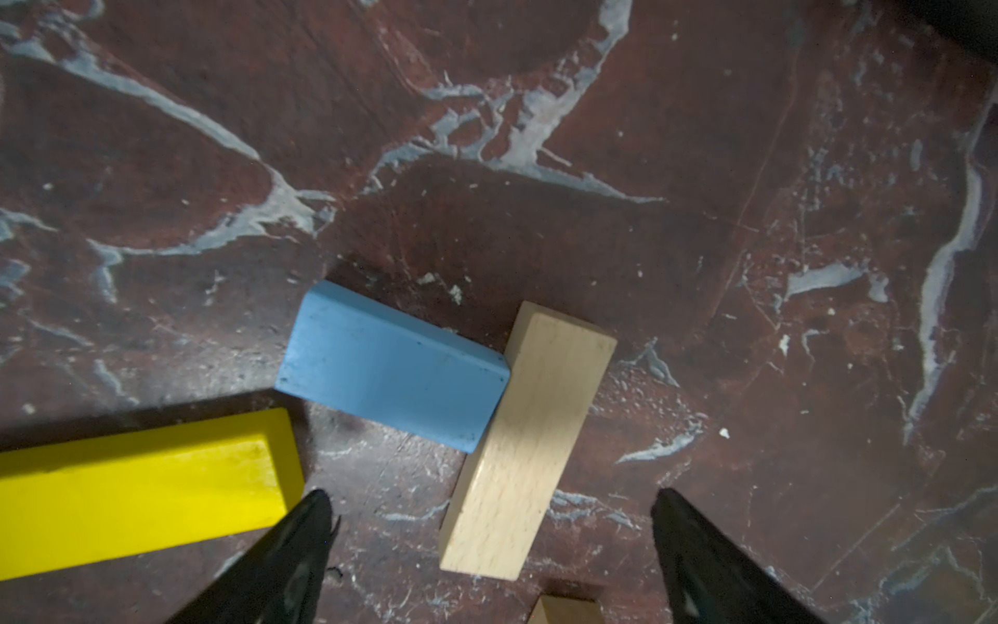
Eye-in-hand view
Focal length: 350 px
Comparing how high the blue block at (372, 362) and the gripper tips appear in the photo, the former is higher.
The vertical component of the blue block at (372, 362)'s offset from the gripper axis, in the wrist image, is 3 centimeters up.
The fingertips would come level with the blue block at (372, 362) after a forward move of 2 centimeters.
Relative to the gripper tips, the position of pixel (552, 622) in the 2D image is lower.
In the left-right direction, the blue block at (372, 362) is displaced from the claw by 3 centimeters to the left.
